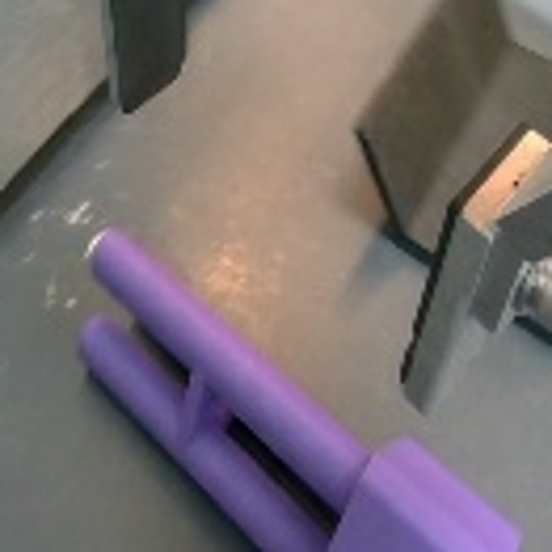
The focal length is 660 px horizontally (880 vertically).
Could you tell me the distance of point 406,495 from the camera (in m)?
0.176

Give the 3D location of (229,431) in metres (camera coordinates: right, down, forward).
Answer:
(-0.017, 0.042, 0.235)

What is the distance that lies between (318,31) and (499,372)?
0.550 feet

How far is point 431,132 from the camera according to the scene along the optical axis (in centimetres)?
29.3

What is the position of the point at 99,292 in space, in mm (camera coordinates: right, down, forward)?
(-72, 5, 264)

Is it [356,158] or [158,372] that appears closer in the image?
[158,372]

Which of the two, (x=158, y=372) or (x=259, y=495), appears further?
(x=158, y=372)

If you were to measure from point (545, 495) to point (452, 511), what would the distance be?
0.244 feet

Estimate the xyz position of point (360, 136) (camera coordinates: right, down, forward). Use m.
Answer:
(0.033, -0.041, 0.265)

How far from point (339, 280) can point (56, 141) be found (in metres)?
0.136

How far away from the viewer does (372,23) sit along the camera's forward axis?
358mm

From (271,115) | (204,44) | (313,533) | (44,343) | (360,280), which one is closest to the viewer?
(313,533)

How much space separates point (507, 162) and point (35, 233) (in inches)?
8.51

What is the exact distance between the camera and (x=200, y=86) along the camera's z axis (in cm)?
32.7

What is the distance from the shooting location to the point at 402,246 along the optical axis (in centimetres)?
28.2

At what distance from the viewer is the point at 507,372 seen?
0.843ft

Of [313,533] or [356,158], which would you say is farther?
[356,158]

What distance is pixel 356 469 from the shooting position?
0.186 m

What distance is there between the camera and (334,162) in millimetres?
307

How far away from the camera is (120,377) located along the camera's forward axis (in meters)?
0.230

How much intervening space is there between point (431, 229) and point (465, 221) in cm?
17.5

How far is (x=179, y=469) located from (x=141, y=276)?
0.053 meters

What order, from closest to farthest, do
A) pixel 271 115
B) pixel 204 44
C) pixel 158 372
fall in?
pixel 158 372
pixel 271 115
pixel 204 44
